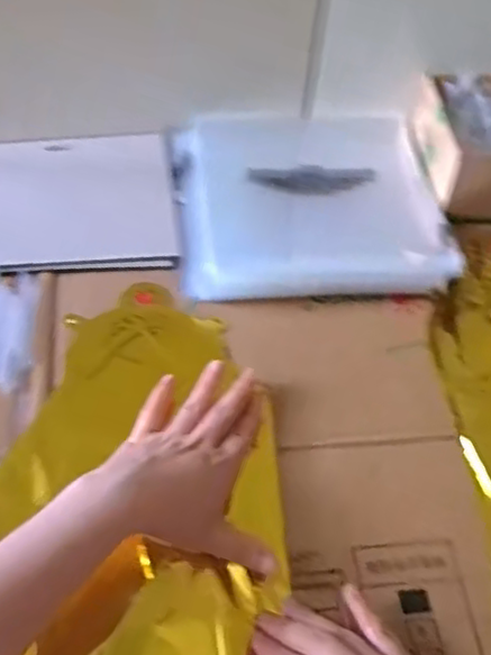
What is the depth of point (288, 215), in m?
0.653
